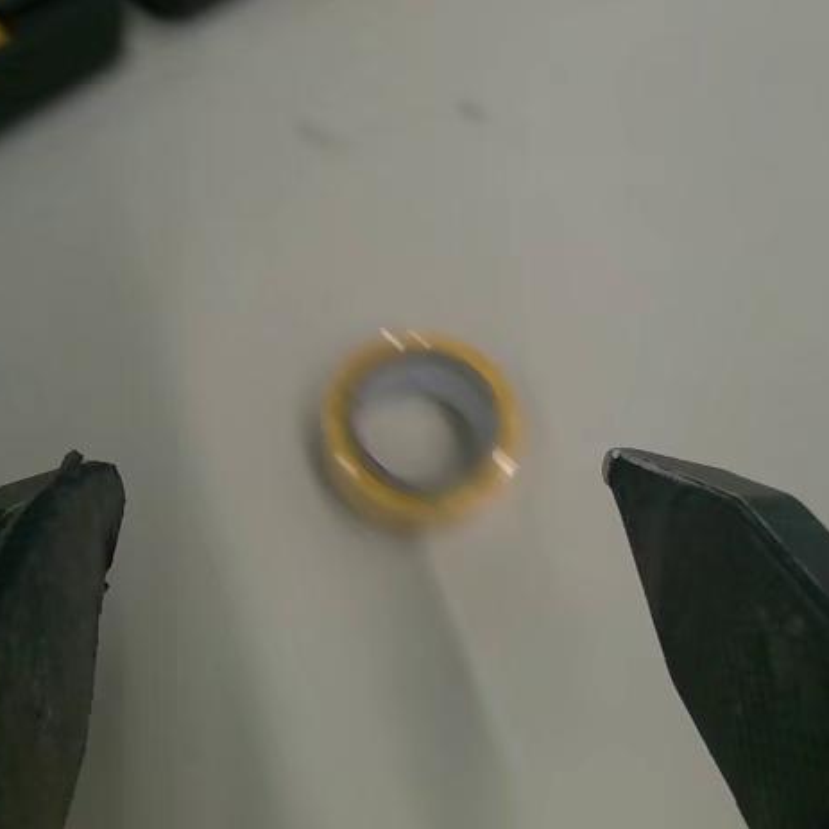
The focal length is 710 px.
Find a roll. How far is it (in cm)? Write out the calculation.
Position in the image: (419, 427)
Opposite edges: (321, 431), (520, 431)
Size in pixels = 520 - 321 = 199 px
True size: about 4.5 cm
Depth = focal length * true size / size in pixels = 710 * 4.5 / 199 = 16.1 cm
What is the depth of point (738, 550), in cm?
7.0
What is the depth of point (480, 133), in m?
0.204
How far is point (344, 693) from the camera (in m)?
0.140
